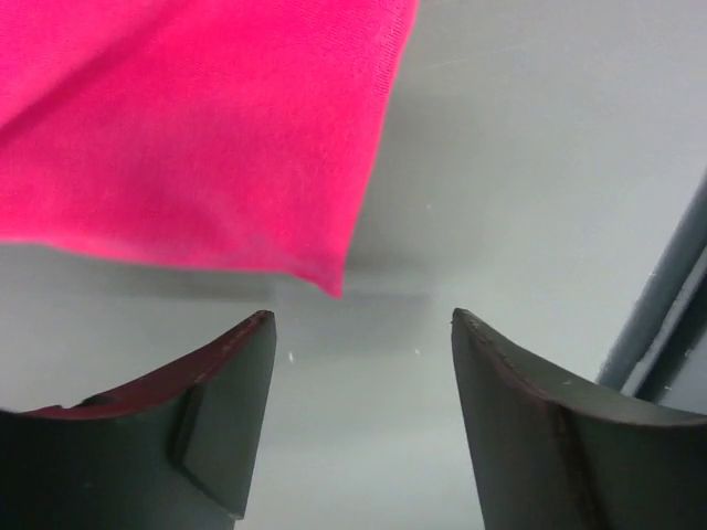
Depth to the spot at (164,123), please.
Its depth is about 12.7 cm.
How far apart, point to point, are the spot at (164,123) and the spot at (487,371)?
About 11.4 cm.
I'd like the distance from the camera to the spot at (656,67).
Its depth is about 13.9 cm.
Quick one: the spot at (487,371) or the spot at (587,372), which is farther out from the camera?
It would be the spot at (587,372).
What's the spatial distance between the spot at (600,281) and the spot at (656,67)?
Just about 8.1 cm.
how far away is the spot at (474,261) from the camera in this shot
16.6 cm.
